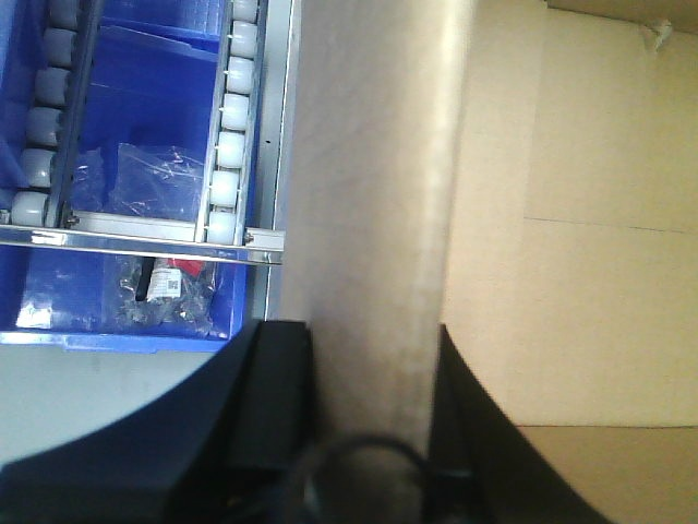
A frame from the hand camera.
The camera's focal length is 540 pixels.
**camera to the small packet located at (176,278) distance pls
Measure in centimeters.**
86.1 cm

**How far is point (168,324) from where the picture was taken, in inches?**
34.6 in

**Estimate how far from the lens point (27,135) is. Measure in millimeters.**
423 mm

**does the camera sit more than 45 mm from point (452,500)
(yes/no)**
yes

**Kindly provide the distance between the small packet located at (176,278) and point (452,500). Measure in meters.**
0.833 m

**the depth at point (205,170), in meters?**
0.459 m

